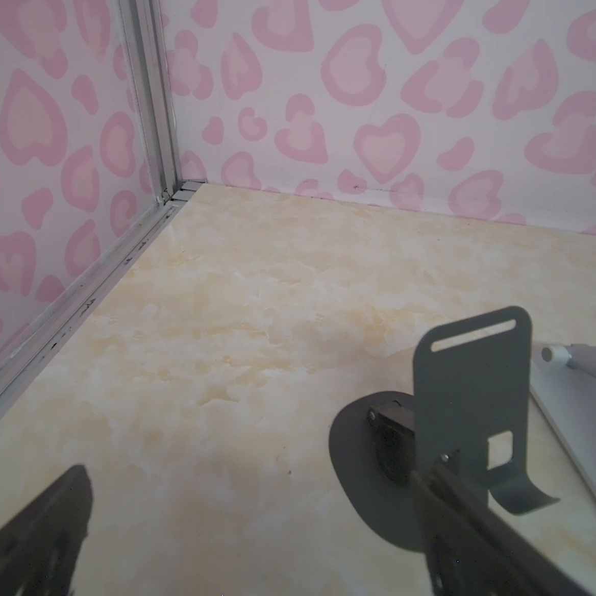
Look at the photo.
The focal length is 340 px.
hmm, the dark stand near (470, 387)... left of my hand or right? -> right
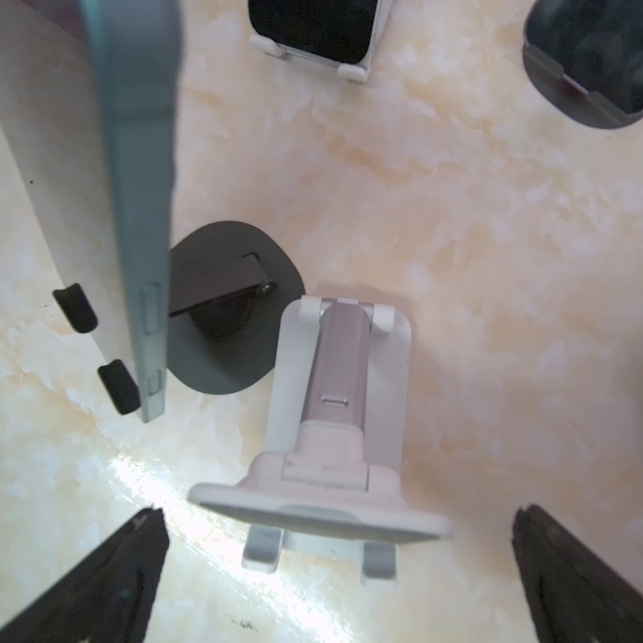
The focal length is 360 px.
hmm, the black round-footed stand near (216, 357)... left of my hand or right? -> left
